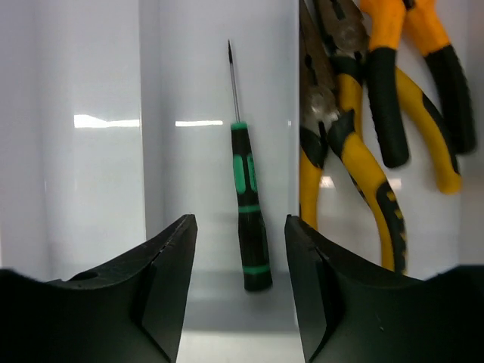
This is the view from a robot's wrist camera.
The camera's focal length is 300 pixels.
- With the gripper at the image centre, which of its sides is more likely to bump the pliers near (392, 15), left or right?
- Right.
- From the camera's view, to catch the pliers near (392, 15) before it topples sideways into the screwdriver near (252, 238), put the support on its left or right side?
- Left.
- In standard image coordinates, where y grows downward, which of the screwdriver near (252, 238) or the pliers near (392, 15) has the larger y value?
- The screwdriver.
